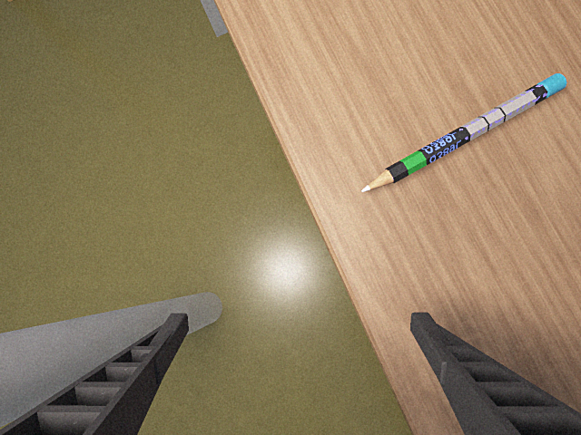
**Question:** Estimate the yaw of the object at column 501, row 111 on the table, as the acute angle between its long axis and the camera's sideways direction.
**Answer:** 29°

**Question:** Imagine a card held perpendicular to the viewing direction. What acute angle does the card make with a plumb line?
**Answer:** 81°

